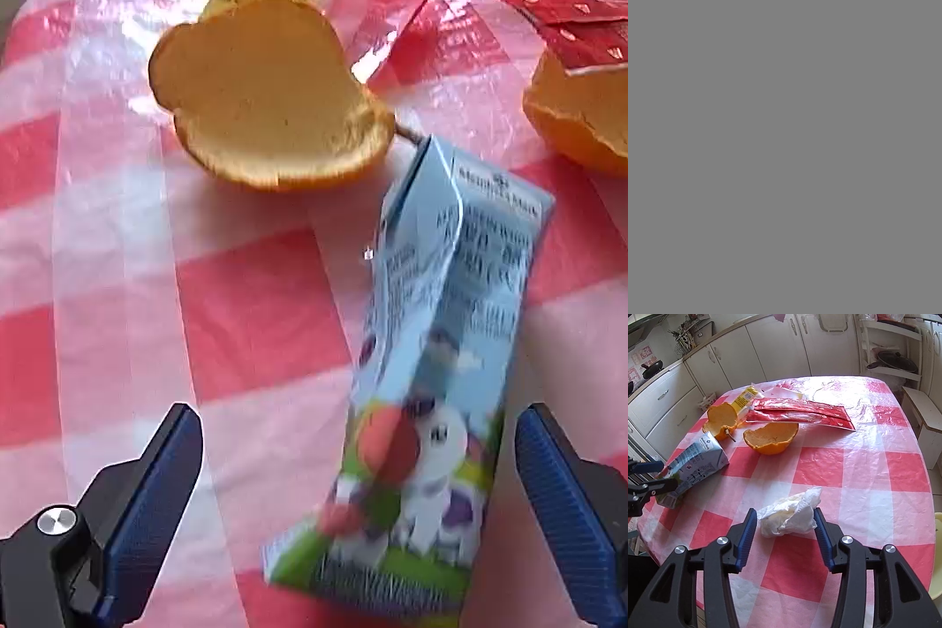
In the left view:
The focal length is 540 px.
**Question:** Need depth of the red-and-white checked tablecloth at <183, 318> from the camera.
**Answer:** 20 cm.

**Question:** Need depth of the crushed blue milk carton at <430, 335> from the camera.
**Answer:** 12 cm.

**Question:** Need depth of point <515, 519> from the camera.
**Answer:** 15 cm.

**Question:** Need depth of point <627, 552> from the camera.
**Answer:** 7 cm.

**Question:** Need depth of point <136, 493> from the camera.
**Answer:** 9 cm.

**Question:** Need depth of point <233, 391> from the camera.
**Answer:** 18 cm.

